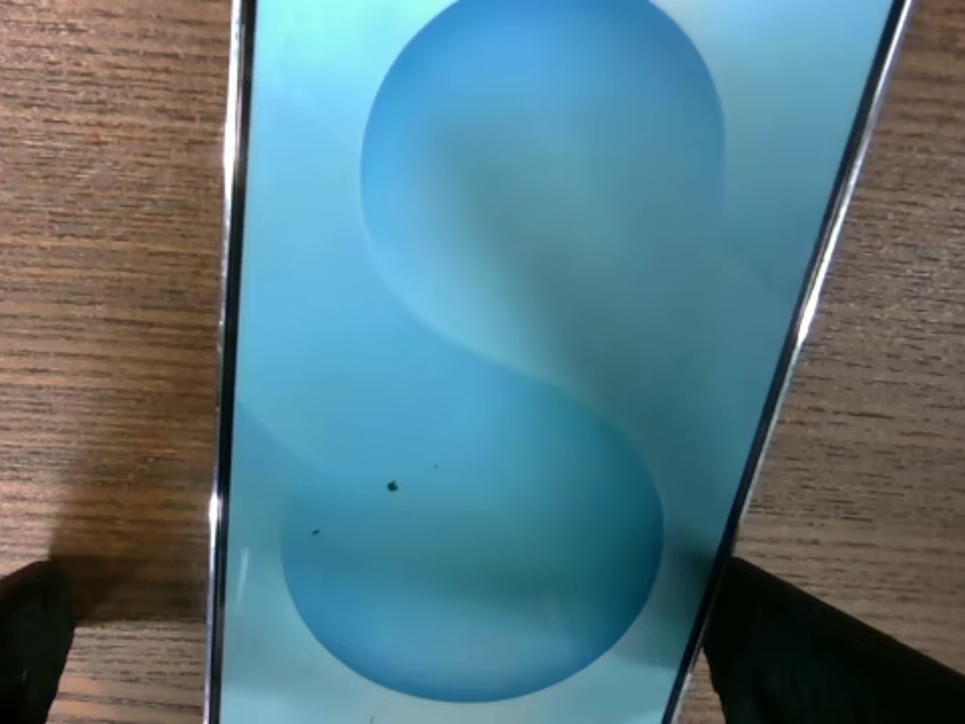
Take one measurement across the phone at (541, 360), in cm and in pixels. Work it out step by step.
Real size ≈ 7.5 cm
Edge pixels: (223, 354), (790, 366)
Size in the image = √((790 - 223)² + (366 - 354)²) = 567 px
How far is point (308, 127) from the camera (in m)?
0.074
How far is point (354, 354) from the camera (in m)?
0.082
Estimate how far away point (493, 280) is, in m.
0.079
